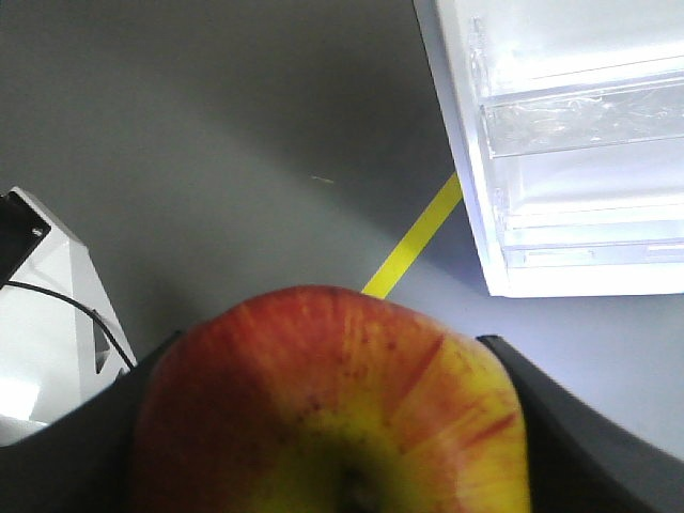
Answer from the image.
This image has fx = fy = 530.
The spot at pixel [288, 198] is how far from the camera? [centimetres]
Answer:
Somewhere near 135.6 centimetres.
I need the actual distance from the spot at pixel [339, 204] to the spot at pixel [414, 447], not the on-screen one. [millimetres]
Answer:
About 1219 millimetres.
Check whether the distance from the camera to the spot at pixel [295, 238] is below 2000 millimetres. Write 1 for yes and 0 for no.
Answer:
1
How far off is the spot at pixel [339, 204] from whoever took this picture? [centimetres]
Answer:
I'd say 129.5 centimetres.
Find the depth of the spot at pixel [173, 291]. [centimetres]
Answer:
It's 134.7 centimetres away.
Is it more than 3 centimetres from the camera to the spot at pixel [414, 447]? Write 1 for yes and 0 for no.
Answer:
1
